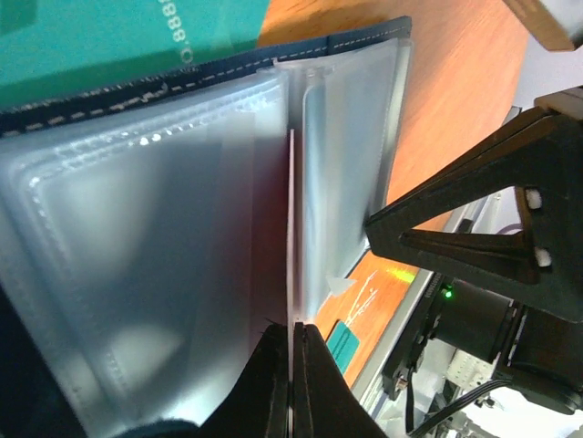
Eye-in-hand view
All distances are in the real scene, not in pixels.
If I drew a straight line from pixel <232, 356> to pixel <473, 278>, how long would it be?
roughly 9.4 cm
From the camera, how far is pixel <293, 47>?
The camera is 9.0 cm from pixel <293, 47>.
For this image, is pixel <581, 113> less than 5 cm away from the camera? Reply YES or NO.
NO
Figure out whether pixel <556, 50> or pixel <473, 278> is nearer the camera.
Should be pixel <556, 50>.
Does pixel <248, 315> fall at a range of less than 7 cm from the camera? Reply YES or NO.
NO
